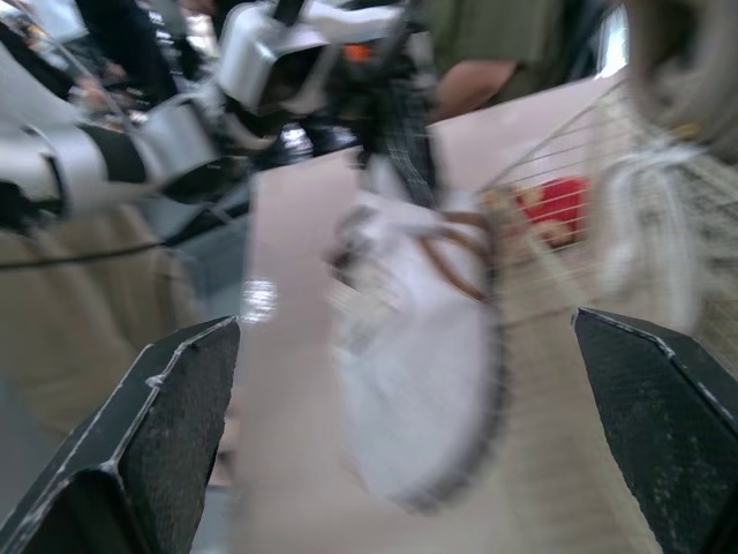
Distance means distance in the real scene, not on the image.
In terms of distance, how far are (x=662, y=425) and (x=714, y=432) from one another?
10 millimetres

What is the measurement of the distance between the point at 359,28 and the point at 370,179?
8.8 centimetres

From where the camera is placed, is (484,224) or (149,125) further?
(149,125)

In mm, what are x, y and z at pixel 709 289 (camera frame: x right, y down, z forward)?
(161, 4, 210)

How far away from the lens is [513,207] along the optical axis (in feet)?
1.404

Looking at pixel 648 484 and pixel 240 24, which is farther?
pixel 240 24

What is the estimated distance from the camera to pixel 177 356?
73 mm

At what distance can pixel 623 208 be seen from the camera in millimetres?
233

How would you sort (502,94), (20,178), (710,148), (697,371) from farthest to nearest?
(502,94) > (20,178) > (710,148) > (697,371)

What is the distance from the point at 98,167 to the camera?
32.6 centimetres

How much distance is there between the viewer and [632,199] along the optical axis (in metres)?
0.232

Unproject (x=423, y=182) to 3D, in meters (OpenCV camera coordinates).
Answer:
(0.026, -0.047, 0.222)

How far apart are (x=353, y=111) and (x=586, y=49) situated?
964 mm

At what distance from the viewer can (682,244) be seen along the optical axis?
215mm

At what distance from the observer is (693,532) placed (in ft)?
0.212

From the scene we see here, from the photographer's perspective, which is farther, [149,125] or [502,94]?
[502,94]

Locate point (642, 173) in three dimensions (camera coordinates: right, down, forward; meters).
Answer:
(0.142, -0.055, 0.232)

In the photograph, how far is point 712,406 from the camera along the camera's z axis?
61 mm

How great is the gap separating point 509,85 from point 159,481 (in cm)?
98.3

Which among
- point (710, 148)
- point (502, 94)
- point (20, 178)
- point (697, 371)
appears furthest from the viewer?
point (502, 94)

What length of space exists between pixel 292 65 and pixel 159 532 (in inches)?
9.84

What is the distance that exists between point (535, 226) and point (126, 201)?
0.353m

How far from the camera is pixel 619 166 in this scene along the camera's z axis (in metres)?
0.240
